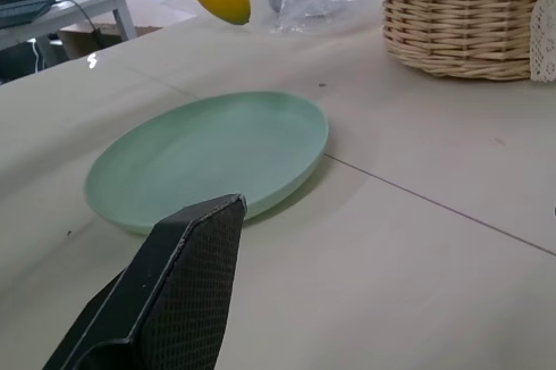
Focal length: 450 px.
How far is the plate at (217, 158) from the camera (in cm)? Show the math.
Physical size ≈ 18.6 cm
Edge pixels: (87, 178), (325, 143)
Size in pixels = √((325 - 87)² + (178 - 143)²) = 241 px
Depth = focal length × physical size / size in pixels = 450 × 18.6 / 241 = 34.7 cm
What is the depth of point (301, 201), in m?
0.315
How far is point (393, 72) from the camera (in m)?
0.476
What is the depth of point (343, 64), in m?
0.517
